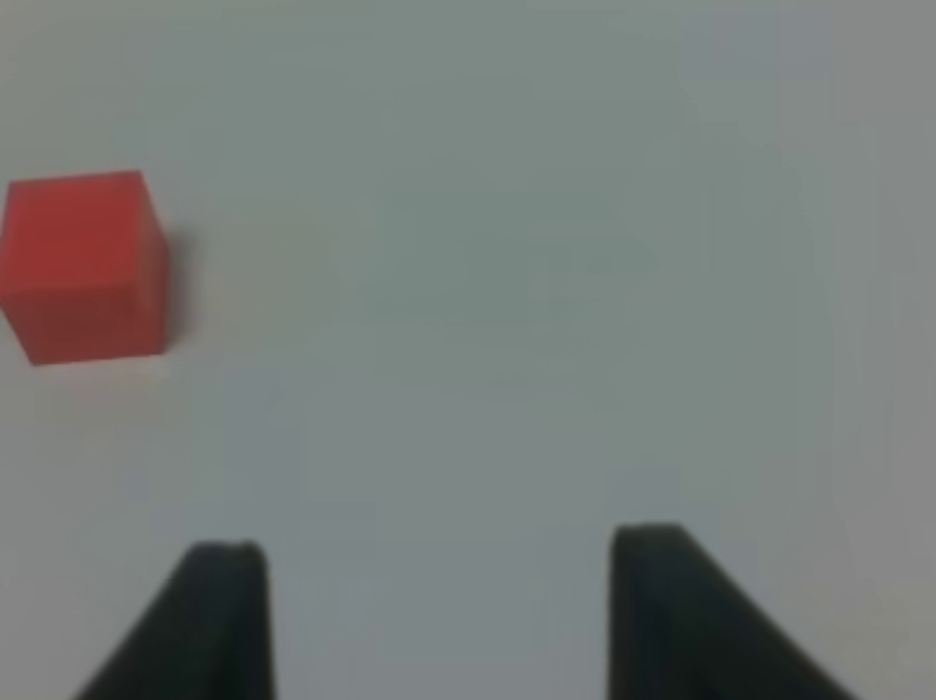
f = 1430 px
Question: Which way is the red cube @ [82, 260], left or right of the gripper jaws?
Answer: Left

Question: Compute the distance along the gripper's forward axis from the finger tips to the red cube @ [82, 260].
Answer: 250 mm

